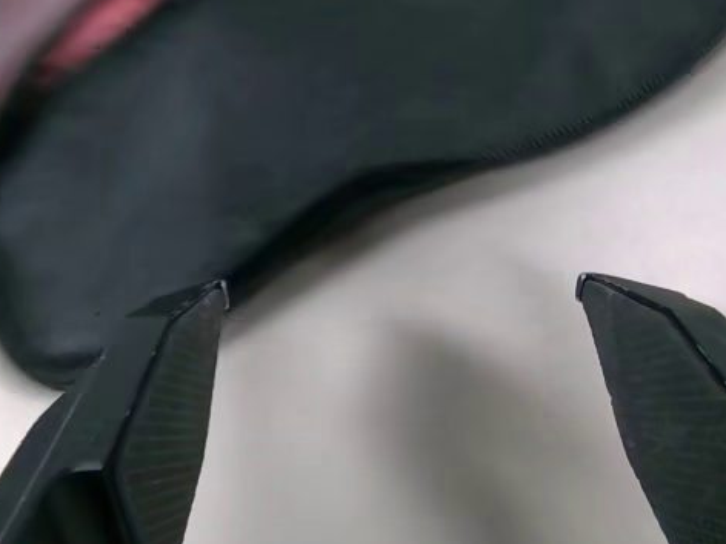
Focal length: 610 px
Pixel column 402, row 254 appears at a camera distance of 14.7 cm.
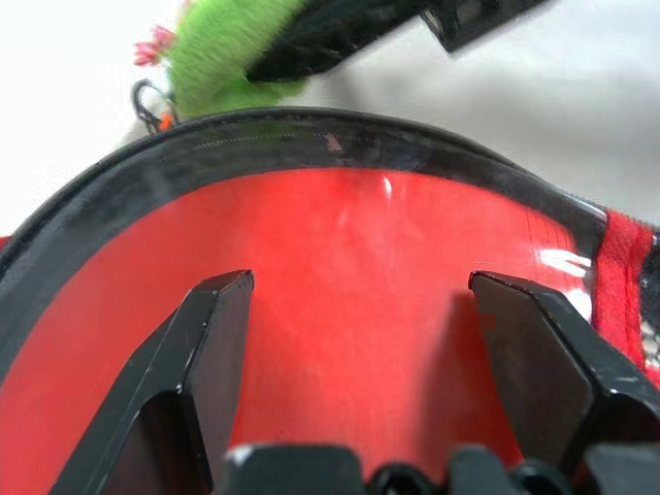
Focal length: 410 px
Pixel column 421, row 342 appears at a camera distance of 10.2 cm.
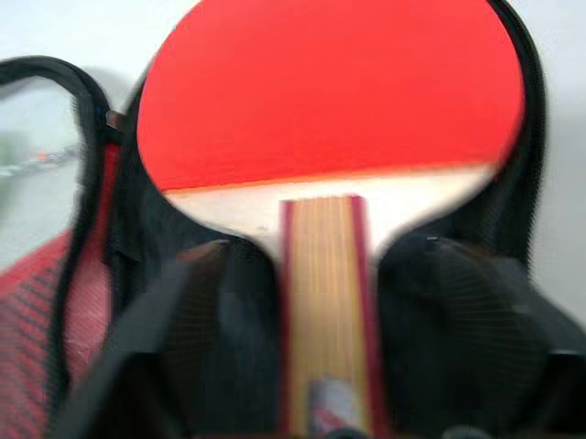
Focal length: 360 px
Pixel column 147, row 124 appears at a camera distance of 16.4 cm.
